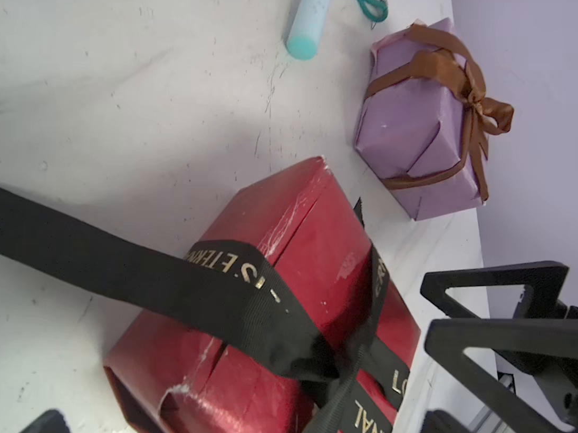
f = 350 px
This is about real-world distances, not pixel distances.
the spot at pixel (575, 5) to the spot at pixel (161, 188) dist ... 71.2 cm
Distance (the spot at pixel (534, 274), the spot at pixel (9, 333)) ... 28.4 cm
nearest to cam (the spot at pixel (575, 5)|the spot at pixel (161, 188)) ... the spot at pixel (161, 188)
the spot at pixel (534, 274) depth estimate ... 23.2 cm
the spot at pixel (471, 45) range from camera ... 69.8 cm
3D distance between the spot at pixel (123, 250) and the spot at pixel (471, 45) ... 73.2 cm
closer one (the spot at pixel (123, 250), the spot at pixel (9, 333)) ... the spot at pixel (9, 333)
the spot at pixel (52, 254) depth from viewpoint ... 15.4 cm
